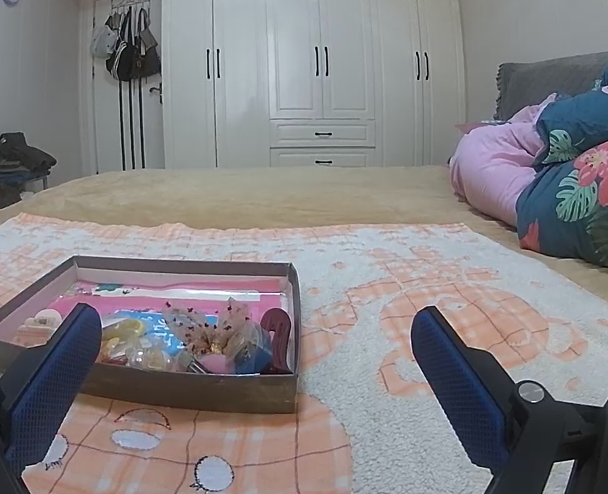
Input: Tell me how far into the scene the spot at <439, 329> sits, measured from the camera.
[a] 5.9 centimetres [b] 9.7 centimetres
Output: b
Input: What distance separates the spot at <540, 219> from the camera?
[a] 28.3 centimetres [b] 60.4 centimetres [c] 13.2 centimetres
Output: b
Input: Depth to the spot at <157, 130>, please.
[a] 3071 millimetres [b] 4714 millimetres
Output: a
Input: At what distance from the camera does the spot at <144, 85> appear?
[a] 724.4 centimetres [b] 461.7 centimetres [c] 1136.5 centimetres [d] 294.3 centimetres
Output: d
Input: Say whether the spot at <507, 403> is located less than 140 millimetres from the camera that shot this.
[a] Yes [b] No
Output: a
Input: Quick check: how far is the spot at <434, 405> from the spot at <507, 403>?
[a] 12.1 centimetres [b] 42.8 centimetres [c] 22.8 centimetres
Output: c
